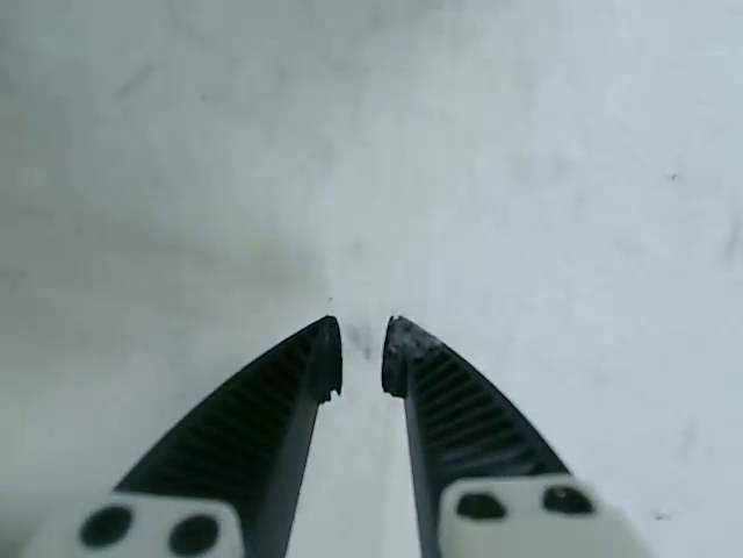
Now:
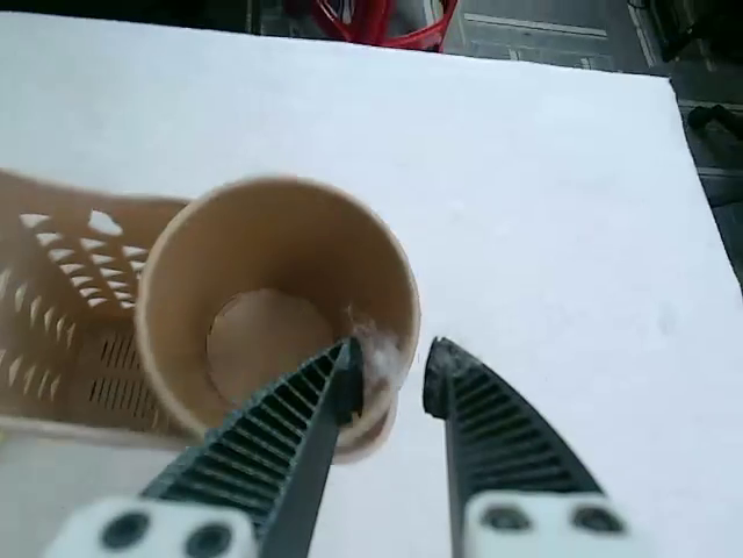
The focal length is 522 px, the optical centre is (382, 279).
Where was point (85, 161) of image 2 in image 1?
out of view
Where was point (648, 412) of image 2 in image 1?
out of view
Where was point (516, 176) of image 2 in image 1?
out of view
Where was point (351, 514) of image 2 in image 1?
[637, 114]
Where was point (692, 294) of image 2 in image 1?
out of view
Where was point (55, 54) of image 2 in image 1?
out of view
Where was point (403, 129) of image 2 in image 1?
out of view
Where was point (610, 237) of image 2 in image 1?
out of view
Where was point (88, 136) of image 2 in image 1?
out of view
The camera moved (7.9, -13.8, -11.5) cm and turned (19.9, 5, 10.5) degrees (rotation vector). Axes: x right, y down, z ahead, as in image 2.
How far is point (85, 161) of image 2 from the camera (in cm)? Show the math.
Same point in image 1: out of view, so can't triangulate
Depth ≈ 33.1 cm
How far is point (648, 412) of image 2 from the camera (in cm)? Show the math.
Same point in image 1: out of view, so can't triangulate
Depth ≈ 37.5 cm
